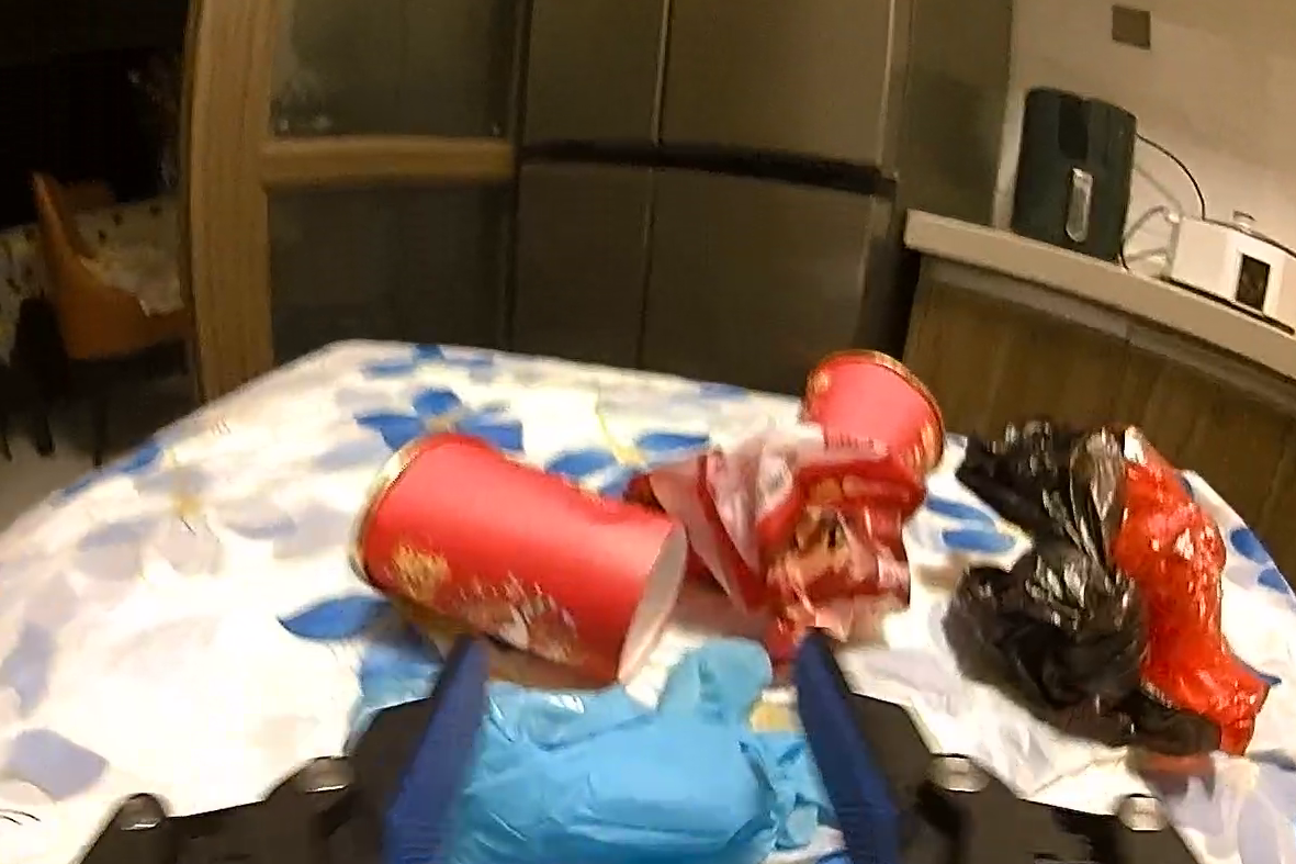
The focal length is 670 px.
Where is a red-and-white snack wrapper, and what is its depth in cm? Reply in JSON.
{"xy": [790, 518], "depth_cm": 20.8}
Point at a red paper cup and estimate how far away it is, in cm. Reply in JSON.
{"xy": [857, 394], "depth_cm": 29.1}
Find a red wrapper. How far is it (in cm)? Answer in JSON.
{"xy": [1169, 548], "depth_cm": 17.5}
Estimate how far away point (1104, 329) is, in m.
0.691
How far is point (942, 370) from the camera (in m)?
0.867
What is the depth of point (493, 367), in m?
0.472
